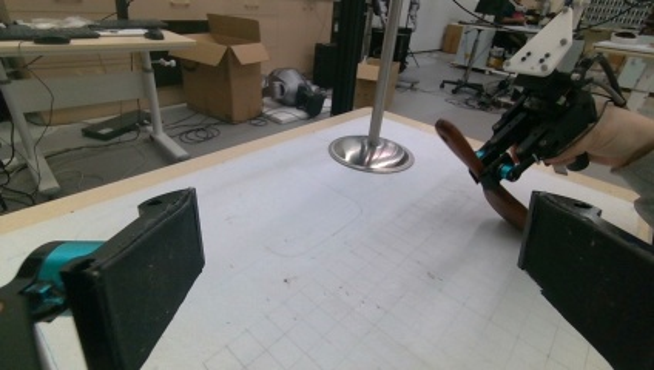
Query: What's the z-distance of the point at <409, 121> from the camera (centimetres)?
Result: The point at <409, 121> sits about 78.3 centimetres away.
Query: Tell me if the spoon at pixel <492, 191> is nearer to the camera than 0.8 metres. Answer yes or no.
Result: Yes
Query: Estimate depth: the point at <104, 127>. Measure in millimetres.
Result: It's about 2028 millimetres away.
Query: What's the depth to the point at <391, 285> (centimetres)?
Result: Depth: 32.1 centimetres.
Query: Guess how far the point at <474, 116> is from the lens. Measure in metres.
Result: The depth is 2.949 metres.
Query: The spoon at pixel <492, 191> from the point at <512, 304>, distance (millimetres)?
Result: Estimated: 122 millimetres.
